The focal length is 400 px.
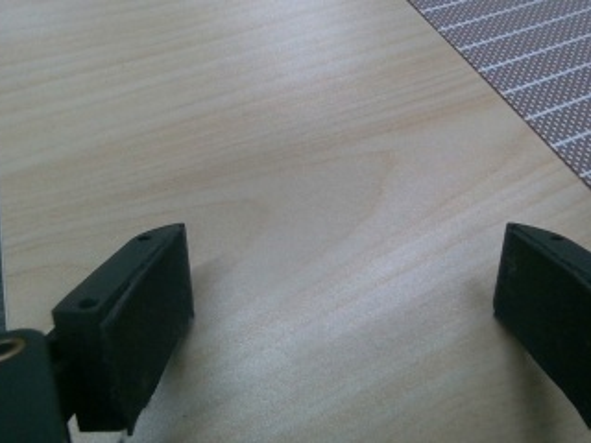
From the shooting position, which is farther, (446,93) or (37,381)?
(446,93)

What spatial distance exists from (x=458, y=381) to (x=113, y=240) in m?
0.10

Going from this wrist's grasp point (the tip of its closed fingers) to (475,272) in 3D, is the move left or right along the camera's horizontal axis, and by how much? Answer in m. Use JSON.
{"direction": "right", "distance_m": 0.036}

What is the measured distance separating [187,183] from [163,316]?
0.05 metres

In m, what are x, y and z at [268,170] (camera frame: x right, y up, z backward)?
(-0.008, 0.016, -0.123)

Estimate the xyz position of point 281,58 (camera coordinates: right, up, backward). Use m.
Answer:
(-0.005, 0.060, -0.148)

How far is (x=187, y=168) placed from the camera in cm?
12.4

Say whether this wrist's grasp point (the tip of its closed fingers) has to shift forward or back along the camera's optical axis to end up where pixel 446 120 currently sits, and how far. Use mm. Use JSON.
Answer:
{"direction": "forward", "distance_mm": 18}

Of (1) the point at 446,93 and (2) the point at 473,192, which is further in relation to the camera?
(1) the point at 446,93

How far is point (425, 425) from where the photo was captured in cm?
8.8

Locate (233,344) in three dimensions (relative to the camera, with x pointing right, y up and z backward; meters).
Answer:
(-0.015, -0.030, -0.098)

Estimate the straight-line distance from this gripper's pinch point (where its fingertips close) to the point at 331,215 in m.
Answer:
0.01

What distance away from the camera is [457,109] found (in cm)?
13.4

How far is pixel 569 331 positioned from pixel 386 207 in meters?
0.06

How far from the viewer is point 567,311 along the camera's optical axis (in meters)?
0.07

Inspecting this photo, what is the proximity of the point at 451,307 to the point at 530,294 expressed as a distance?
2.8 centimetres

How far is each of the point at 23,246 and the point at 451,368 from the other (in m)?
0.12

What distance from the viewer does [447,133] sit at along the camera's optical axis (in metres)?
0.13

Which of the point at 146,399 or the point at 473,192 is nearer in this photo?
the point at 146,399

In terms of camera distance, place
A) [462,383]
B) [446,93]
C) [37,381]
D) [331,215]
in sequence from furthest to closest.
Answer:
[446,93] > [331,215] > [462,383] > [37,381]

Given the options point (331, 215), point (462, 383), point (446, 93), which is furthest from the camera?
point (446, 93)

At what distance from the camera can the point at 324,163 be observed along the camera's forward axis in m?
0.12

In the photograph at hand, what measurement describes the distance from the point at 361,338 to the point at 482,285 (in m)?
0.04

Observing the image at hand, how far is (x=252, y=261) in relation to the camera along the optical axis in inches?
4.27

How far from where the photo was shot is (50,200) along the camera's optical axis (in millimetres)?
119

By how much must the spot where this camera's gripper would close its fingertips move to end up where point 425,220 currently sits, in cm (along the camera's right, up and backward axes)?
(2.5, 0.8, 0.0)

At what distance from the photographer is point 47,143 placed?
0.13 m
